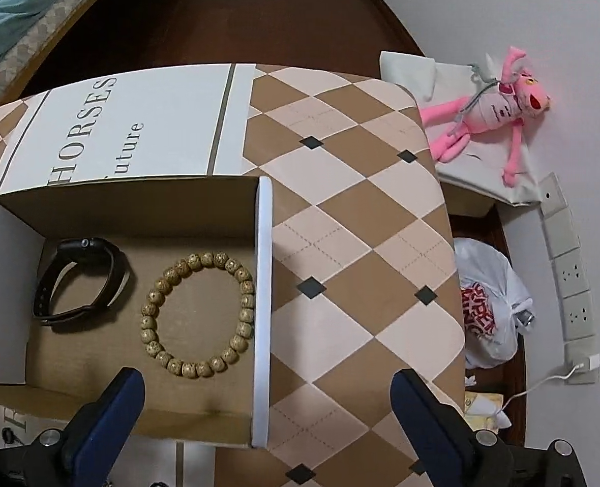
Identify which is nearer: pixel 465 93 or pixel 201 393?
pixel 201 393

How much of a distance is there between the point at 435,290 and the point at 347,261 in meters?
0.070

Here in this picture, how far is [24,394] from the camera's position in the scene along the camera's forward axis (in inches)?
4.56

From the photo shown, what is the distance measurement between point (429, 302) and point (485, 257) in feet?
1.694

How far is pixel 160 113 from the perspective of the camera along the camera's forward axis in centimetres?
24.6

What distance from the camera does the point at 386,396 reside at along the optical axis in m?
0.180

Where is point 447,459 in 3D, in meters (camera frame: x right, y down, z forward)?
(0.042, 0.056, 0.063)

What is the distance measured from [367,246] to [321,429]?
126 mm

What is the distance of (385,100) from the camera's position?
28.6cm

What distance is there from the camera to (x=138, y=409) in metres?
0.087

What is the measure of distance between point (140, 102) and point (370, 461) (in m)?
0.350

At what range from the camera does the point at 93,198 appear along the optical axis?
0.147 m

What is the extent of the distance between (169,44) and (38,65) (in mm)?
630

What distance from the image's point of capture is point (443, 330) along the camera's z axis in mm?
202

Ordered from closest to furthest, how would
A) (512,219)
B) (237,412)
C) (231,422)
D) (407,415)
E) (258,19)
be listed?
(407,415) < (231,422) < (237,412) < (512,219) < (258,19)

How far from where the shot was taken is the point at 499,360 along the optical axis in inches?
21.67

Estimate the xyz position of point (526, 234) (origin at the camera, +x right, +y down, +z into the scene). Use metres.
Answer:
(0.553, -0.042, 0.619)

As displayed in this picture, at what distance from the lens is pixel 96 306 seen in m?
0.161

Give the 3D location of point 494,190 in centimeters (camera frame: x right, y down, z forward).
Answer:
(43.9, -13.2, 60.3)

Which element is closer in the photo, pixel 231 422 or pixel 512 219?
pixel 231 422

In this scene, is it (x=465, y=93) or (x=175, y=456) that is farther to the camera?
(x=465, y=93)

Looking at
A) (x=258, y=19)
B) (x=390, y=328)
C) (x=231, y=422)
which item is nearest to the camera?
(x=231, y=422)

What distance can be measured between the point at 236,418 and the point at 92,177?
0.706ft
